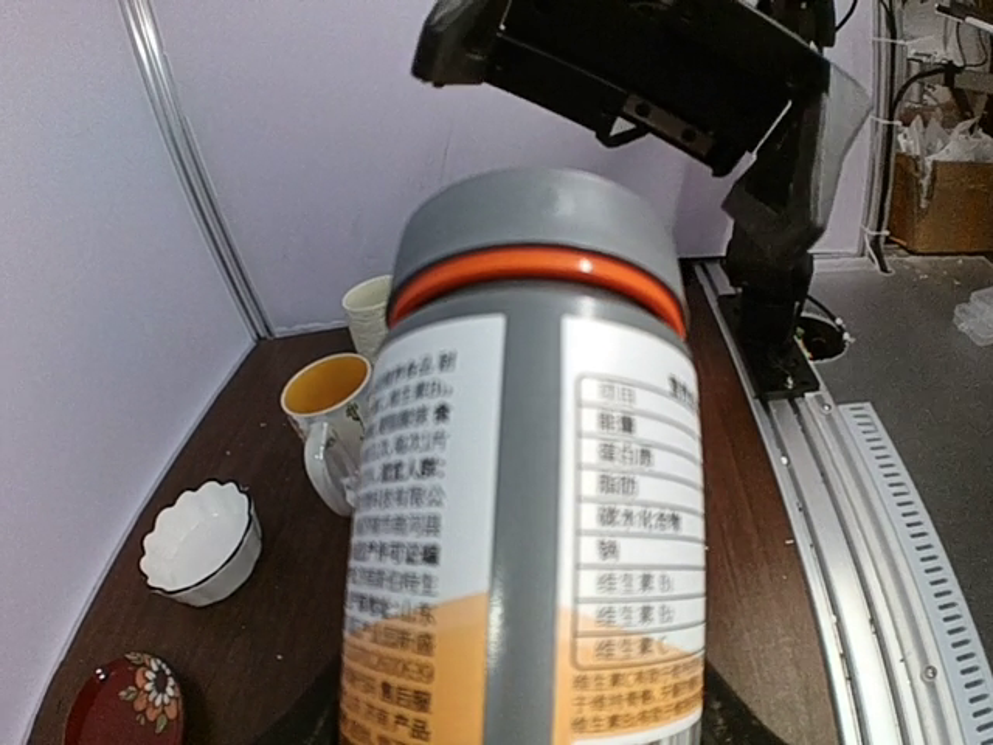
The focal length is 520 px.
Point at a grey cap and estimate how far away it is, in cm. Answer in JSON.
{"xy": [518, 205], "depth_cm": 6.6}
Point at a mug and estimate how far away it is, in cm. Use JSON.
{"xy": [332, 466], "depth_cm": 41.2}
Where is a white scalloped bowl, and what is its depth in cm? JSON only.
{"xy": [202, 544], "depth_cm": 45.9}
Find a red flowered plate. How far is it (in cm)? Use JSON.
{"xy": [129, 705], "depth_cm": 31.7}
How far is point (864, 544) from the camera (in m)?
0.34
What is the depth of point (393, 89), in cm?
60.8
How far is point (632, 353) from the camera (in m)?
0.06
